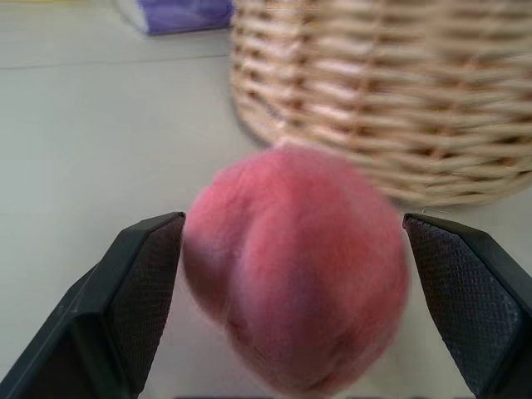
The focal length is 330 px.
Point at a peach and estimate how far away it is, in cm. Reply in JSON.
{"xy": [291, 265], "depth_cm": 7.3}
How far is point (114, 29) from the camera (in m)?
0.30
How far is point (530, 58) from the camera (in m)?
0.11
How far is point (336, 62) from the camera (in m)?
0.13
